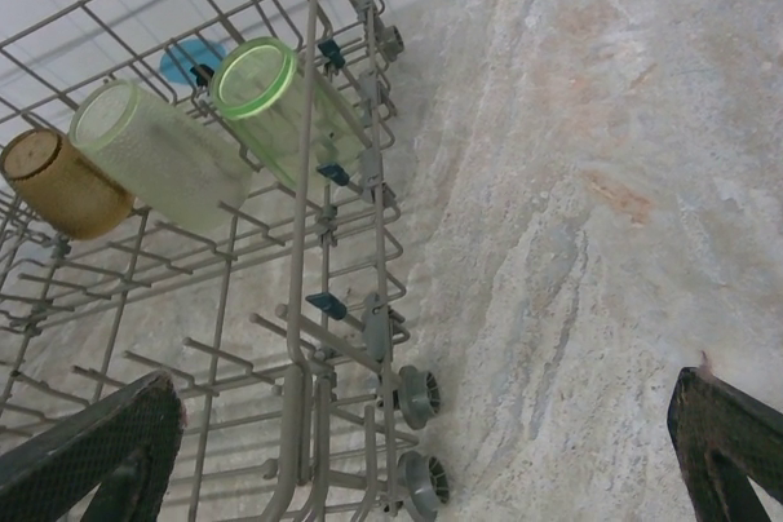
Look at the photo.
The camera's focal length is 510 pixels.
A card covers exactly one half of the image, left or right. Which half must it be if the brighter green cup at pixel (273,110) is showing?
Answer:
Right
If the arm picks up the brighter green cup at pixel (273,110) and sets it down on the amber-brown cup at pixel (60,187), is its sideways motion in the image rightward?
Answer:
No
